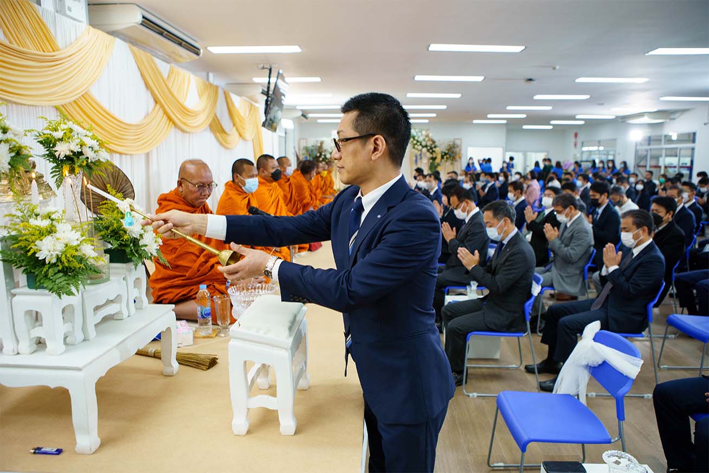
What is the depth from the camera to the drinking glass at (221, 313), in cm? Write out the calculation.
Edges: (220, 295), (227, 336)
Actual size parallel to the image plane ~ 22.8 cm
Size in the image = sqrt((227 - 220)**2 + (336 - 295)**2) = 42 px
Focal length ~ 490 px
Distance = focal length * actual size / size in the image = 490 * 22.8 / 42 = 266.0 cm
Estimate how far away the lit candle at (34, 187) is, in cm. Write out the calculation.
Edges: (31, 173), (38, 203)
Actual size parallel to the image plane ~ 12.4 cm
Size in the image = sqrt((38 - 31)**2 + (203 - 173)**2) = 31 px
Distance = focal length * actual size / size in the image = 490 * 12.4 / 31 = 196.0 cm
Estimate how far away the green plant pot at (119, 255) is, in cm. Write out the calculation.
Edges: (104, 250), (131, 261)
Actual size parallel to the image plane ~ 11.6 cm
Size in the image = sqrt((131 - 104)**2 + (261 - 250)**2) = 29 px
Distance = focal length * actual size / size in the image = 490 * 11.6 / 29 = 196.0 cm
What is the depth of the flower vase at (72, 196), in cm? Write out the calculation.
Edges: (70, 174), (76, 223)
Actual size parallel to the image plane ~ 19.3 cm
Size in the image = sqrt((76 - 70)**2 + (223 - 174)**2) = 49 px
Distance = focal length * actual size / size in the image = 490 * 19.3 / 49 = 193.0 cm
